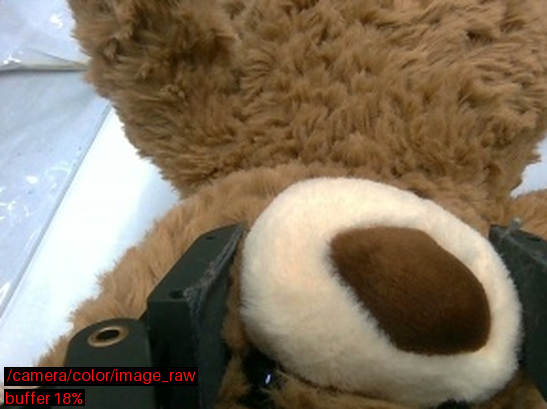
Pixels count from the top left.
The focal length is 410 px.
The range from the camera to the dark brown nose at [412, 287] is 3 inches.
